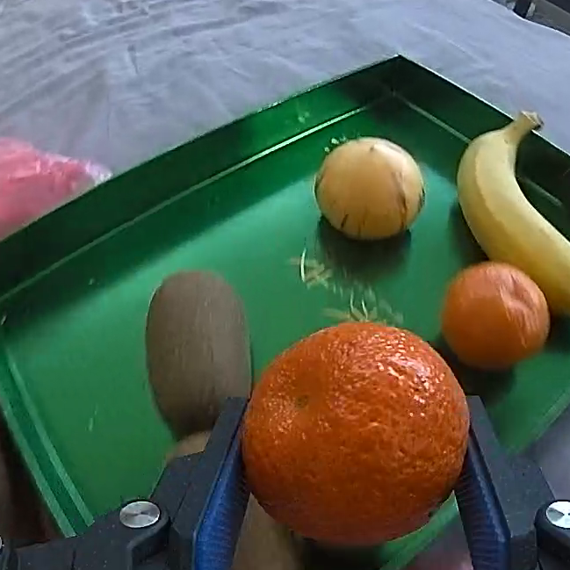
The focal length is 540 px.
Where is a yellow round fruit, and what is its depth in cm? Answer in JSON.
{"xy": [370, 188], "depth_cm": 24.7}
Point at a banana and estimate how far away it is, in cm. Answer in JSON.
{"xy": [517, 226], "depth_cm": 24.2}
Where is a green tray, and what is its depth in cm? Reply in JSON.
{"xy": [65, 243], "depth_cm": 24.5}
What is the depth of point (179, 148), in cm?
26.6
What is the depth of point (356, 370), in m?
0.091
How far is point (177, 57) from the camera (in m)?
0.378
